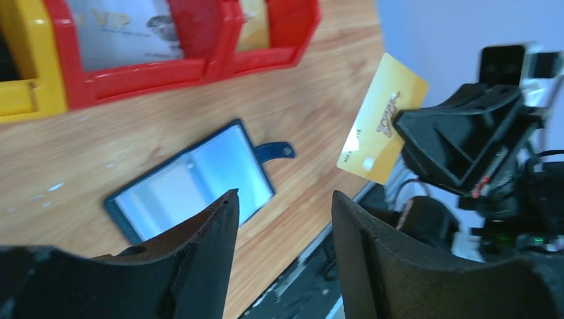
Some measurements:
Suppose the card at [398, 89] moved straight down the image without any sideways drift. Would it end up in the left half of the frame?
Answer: no
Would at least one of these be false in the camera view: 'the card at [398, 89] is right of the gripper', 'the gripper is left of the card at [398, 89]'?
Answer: no
